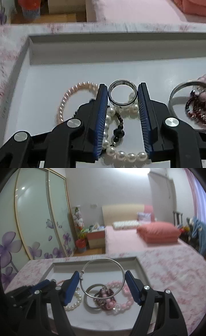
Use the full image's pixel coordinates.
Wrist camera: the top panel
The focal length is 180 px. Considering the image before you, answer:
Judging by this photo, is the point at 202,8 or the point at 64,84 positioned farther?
the point at 202,8

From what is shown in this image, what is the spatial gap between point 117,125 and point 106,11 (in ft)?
3.150

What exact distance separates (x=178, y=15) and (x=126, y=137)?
110.3 cm

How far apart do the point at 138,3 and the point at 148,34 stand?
3.289ft

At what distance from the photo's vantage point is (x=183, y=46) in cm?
26.0

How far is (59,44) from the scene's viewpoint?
239 mm

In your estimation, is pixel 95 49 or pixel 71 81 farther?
pixel 95 49

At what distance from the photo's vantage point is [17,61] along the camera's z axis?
0.195 metres

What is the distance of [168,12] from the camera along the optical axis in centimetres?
105.4

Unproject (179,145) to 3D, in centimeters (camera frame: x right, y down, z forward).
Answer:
(3.0, 2.7, 6.5)

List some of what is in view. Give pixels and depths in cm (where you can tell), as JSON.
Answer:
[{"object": "small silver ring", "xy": [122, 91]}, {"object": "pale pink pearl bracelet", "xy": [71, 96]}, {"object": "white pearl bracelet", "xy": [123, 157]}, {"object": "grey tray", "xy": [76, 45], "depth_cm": 24.3}]

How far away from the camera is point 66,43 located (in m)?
0.240

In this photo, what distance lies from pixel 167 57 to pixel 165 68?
0.024 m

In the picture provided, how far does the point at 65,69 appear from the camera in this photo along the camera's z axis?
0.233 m

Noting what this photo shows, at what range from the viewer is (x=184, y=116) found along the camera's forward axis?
18.8 cm

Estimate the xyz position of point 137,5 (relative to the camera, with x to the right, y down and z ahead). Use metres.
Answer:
(0.229, -0.514, 1.080)

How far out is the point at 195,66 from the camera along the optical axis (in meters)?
0.245
